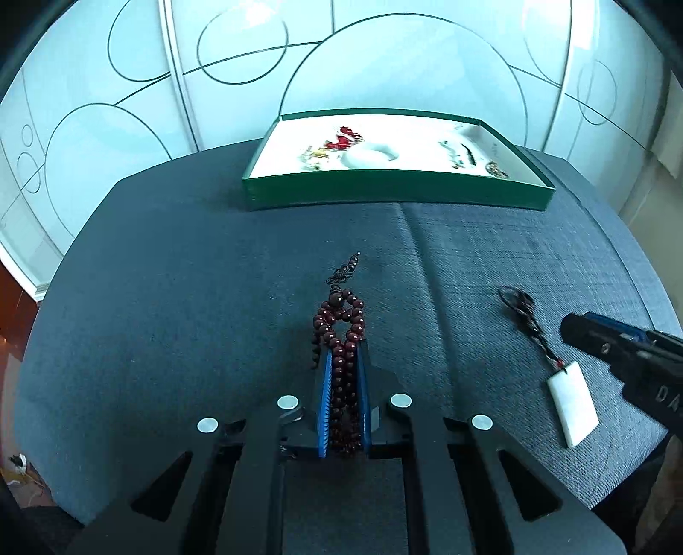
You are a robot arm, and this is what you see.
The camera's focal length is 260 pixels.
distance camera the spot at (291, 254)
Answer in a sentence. The range from the camera to the spot at (291, 254) is 196 mm.
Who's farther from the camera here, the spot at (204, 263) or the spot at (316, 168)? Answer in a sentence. Seen from the camera, of the spot at (204, 263) and the spot at (316, 168) the further one is the spot at (316, 168).
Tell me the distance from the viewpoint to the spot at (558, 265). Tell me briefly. The depth of the spot at (558, 265) is 185 mm.
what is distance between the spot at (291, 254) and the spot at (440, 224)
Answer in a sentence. Between the spot at (291, 254) and the spot at (440, 224), the distance is 129 mm.
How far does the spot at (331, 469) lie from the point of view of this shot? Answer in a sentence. In camera coordinates, the spot at (331, 469) has a depth of 108 mm.
